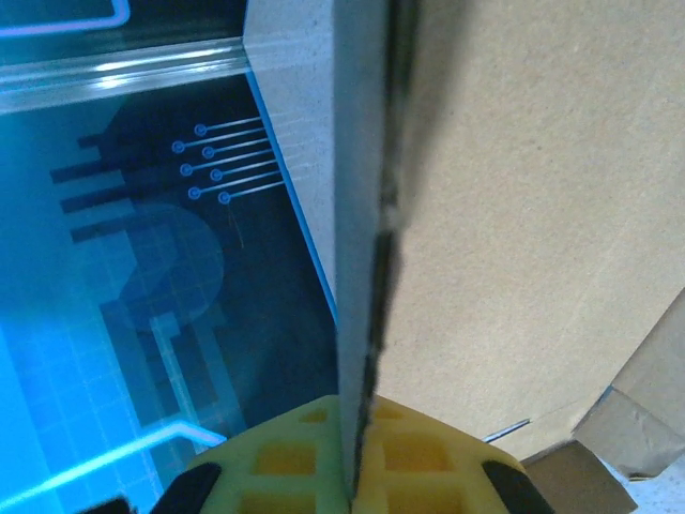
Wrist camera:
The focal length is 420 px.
closer to camera (the spot at pixel (24, 148) vs the spot at pixel (461, 450))	the spot at pixel (461, 450)
Euclidean the spot at pixel (236, 344)–the spot at pixel (183, 103)	37.2 cm
the spot at pixel (203, 180) z distance from camera	62.6 cm
the spot at pixel (236, 344) observed depth	60.9 cm
